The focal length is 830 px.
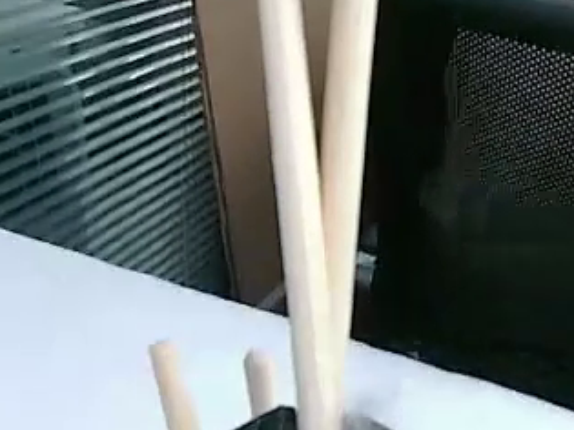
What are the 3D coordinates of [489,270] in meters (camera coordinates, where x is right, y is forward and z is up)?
(0.140, 0.566, -0.038)

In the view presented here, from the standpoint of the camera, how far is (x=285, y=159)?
0.432ft

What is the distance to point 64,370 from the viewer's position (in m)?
0.44

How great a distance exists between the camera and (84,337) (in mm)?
462

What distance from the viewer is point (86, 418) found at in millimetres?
409

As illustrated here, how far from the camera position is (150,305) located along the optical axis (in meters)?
0.49

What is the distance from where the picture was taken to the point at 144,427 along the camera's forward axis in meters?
0.40

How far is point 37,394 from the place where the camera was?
1.386 ft

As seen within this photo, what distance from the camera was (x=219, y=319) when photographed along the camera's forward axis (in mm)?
477

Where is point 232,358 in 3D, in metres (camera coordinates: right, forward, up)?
(-0.030, 0.447, -0.078)

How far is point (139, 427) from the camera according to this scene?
403 millimetres
